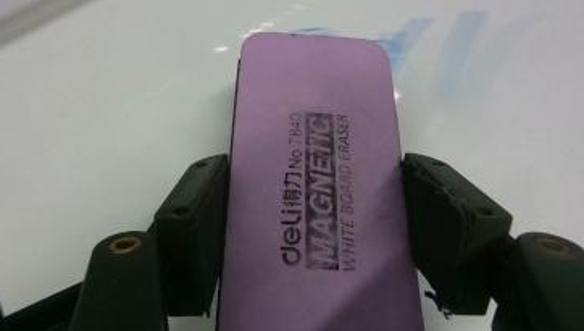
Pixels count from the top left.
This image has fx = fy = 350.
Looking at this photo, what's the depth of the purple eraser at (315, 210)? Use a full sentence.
The purple eraser at (315, 210) sits 0.086 m from the camera.
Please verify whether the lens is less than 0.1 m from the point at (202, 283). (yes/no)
yes
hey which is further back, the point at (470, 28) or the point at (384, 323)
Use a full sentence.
Out of the point at (470, 28) and the point at (384, 323), the one further from the camera is the point at (470, 28).
